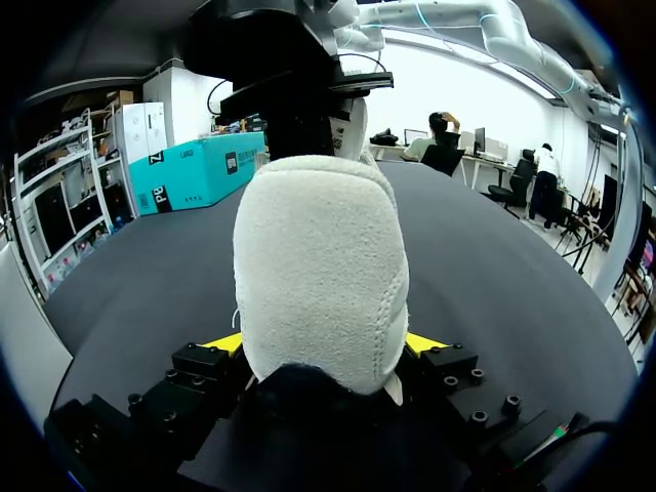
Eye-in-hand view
the spot at pixel (448, 179) range from camera ... 0.616 m
the spot at pixel (393, 91) camera depth ... 2.345 m
spatial distance the spot at pixel (170, 317) to the spot at pixel (448, 179) ... 0.782 m
range to the spot at pixel (170, 317) ... 0.156 m
the spot at pixel (195, 167) range from camera ... 0.378 m
the spot at pixel (170, 125) depth (from camera) ... 2.189 m
